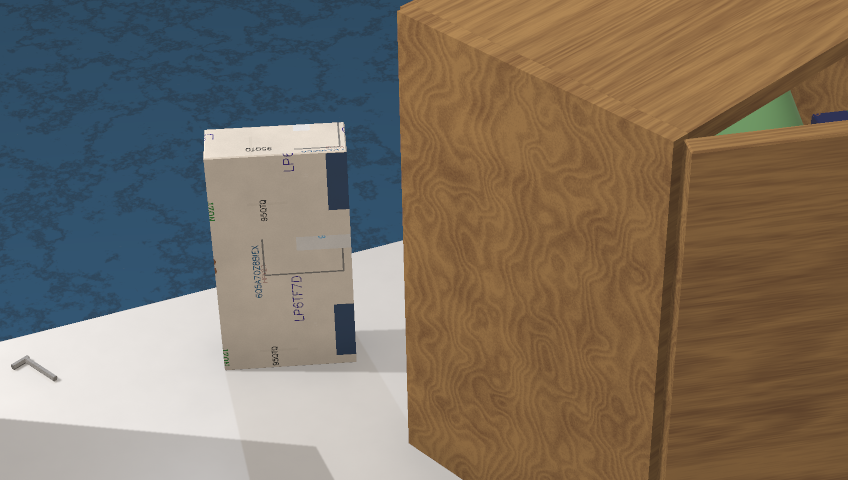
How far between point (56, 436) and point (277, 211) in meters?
0.219

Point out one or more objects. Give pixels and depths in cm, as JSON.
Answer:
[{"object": "hex key", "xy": [34, 366], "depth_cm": 129.5}]

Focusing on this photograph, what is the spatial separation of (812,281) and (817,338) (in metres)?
0.041

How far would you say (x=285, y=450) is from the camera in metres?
1.221

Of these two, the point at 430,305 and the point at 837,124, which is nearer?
the point at 837,124

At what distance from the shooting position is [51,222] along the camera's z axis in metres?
2.935

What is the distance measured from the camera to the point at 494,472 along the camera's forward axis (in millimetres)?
1163

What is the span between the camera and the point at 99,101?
10.672 ft

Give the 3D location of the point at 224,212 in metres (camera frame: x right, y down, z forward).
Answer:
(-0.135, -0.019, 1.214)

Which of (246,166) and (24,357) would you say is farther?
(24,357)

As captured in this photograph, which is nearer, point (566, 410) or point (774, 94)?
point (774, 94)

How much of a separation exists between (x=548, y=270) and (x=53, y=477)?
389mm

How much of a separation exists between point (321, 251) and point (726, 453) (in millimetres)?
341

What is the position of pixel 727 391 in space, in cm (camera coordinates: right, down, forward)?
(17.0, 8.5, 100.4)

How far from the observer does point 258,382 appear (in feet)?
4.203

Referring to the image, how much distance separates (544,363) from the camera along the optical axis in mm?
1074

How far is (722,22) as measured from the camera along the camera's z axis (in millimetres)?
1019

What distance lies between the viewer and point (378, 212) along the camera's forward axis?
2944 mm
